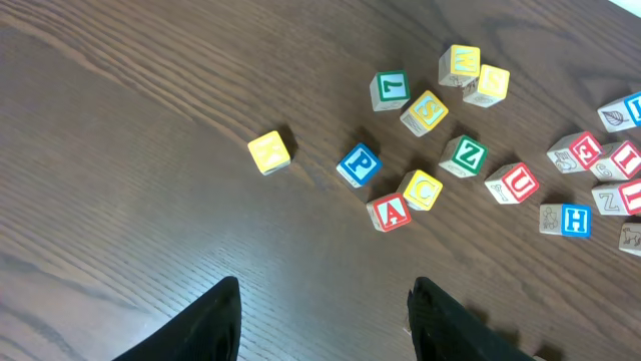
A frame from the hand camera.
line length the surface at <214, 47> to the surface at <18, 258>: 27.8 centimeters.
the surface at <623, 18> distance from viewpoint: 37.5 centimeters.
the surface at <18, 258> depth value: 30.6 centimeters.
line length the surface at <454, 116> to the surface at <402, 344>: 24.3 centimeters.
depth to the surface at <381, 82>: 31.7 centimeters.
the surface at <454, 116> depth value: 35.1 centimeters.
